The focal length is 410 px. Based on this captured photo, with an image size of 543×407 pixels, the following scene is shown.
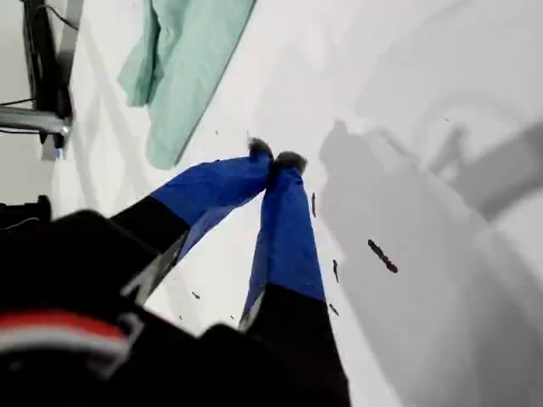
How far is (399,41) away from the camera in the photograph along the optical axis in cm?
15.5

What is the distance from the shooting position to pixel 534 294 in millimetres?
121

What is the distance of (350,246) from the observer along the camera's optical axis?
17.9cm

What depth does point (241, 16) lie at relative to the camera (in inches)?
9.59

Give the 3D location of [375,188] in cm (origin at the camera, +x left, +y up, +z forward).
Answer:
(-4.3, 0.6, 16.7)

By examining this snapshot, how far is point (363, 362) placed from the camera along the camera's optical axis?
177 mm

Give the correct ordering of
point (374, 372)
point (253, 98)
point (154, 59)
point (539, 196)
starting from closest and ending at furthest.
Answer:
point (539, 196)
point (374, 372)
point (253, 98)
point (154, 59)

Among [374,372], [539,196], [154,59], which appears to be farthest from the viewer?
[154,59]

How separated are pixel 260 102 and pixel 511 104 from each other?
136mm

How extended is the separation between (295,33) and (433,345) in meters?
0.15

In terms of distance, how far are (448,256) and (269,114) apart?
0.404 feet

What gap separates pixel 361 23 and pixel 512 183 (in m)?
0.09

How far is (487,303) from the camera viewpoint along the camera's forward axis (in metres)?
0.13

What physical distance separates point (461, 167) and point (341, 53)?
75 millimetres

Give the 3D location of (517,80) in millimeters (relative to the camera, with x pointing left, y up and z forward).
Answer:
(-72, 36, 122)

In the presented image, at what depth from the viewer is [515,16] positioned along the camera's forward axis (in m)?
0.12

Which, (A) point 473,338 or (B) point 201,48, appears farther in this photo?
(B) point 201,48

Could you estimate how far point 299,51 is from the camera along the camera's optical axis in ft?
0.67

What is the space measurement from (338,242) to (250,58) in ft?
0.40

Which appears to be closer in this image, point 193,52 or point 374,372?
point 374,372

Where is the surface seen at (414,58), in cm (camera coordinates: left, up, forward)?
(-5.2, 5.2, 15.0)

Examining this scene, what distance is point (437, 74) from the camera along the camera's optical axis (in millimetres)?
143

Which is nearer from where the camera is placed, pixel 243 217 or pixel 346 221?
pixel 346 221
